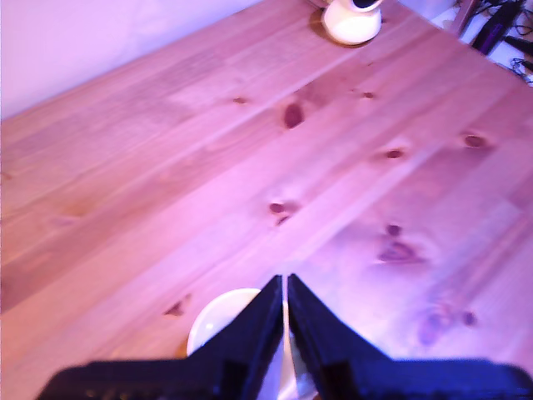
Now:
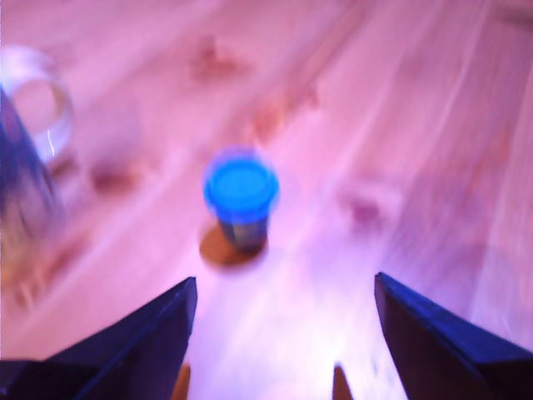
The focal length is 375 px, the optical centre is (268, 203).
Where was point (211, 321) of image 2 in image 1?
out of view
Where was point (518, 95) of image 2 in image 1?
out of view
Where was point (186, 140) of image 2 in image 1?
[373, 319]
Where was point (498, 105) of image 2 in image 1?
out of view
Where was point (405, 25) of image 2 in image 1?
out of view
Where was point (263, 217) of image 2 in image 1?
out of view
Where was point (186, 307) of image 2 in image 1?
on the gripper
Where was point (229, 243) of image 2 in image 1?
out of view
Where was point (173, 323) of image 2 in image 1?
on the gripper
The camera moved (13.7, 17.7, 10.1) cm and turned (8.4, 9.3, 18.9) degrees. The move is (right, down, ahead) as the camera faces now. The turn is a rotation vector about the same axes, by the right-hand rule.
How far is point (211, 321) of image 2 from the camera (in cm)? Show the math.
In image 1: out of view, so can't triangulate
Depth by eye ≈ 17.4 cm
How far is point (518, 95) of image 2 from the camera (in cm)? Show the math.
In image 1: out of view, so can't triangulate
Depth by eye ≈ 28.2 cm
